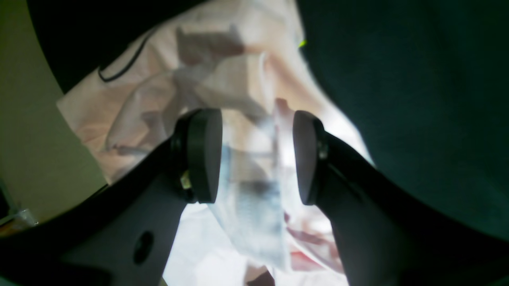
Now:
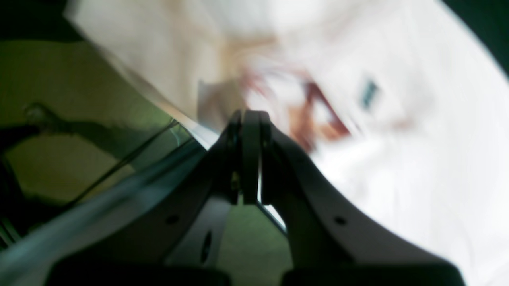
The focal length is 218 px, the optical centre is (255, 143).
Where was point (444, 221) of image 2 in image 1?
out of view
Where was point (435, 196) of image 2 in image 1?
out of view
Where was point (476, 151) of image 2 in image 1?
out of view
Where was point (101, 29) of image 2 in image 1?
[79, 130]
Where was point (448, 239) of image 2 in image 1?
out of view
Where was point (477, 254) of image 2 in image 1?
out of view
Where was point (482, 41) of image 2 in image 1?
out of view
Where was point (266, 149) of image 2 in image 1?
on the gripper
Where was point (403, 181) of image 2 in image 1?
out of view
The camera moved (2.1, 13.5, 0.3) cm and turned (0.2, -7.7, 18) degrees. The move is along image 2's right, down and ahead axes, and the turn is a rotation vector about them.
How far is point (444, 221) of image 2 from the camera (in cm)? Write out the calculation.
In image 1: out of view, so can't triangulate
Estimated depth ≈ 18.5 cm
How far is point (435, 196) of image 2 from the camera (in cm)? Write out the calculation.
In image 1: out of view, so can't triangulate
Estimated depth ≈ 18.0 cm
